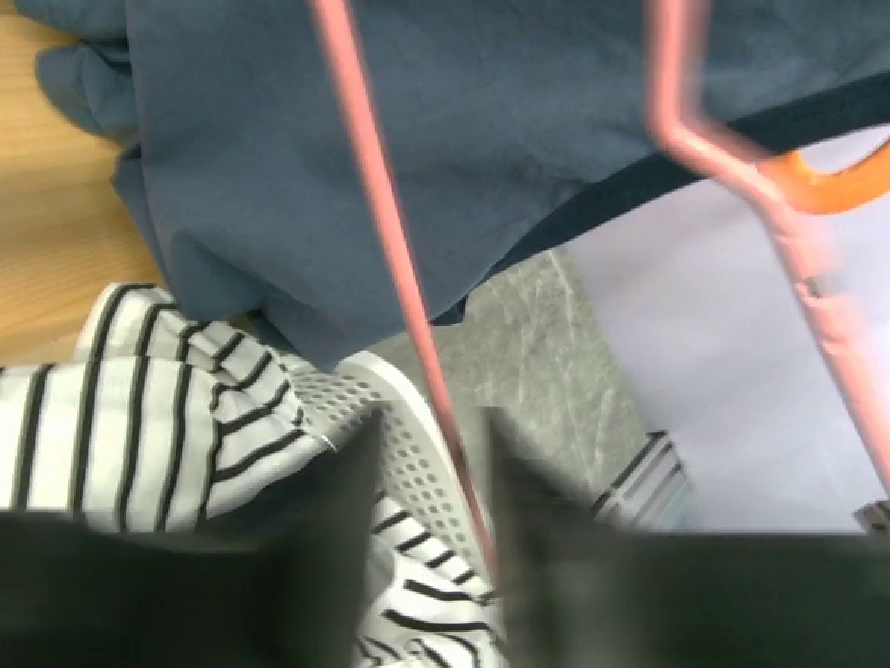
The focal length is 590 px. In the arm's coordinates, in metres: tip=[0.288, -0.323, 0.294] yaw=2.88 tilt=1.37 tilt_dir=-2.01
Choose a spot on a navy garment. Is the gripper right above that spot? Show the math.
Navy garment: at (509, 90)
Going straight down, the gripper lands at: (203, 495)
Offset right in the picture ≈ 0.026 m
Offset up in the picture ≈ 0.128 m
Picture right, in the arm's axes = (cos(yaw), sin(yaw)) = (cos(2.88), sin(2.88)) = (-0.966, 0.259)
Picture up, in the arm's axes = (-sin(yaw), cos(yaw)) = (-0.259, -0.966)
Move = offset right × picture right + offset up × picture up = 0.026 × (-0.966, 0.259) + 0.128 × (-0.259, -0.966) = (-0.058, -0.117) m
Goal = tip + move = (0.288, -0.323) + (-0.058, -0.117) = (0.230, -0.440) m
Length of the move = √((-0.058)² + (-0.117)²) = 0.131 m
Lined up (within 0.02 m)? 0.131 ≥ 0.02, so no
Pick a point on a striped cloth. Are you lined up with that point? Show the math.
Striped cloth: at (168, 420)
Going straight down, the gripper lands at: (203, 495)
Offset right in the picture ≈ -0.020 m
Offset up in the picture ≈ 0.031 m
Picture right, in the arm's axes = (cos(yaw), sin(yaw)) = (cos(2.88), sin(2.88)) = (-0.966, 0.259)
Picture up, in the arm's axes = (-sin(yaw), cos(yaw)) = (-0.259, -0.966)
Move = offset right × picture right + offset up × picture up = -0.020 × (-0.966, 0.259) + 0.031 × (-0.259, -0.966) = (0.011, -0.035) m
Goal = tip + move = (0.288, -0.323) + (0.011, -0.035) = (0.299, -0.358) m
Length of the move = √(0.011² + (-0.035)²) = 0.037 m
Lined up (within 0.02 m)? 0.037 ≥ 0.02, so no
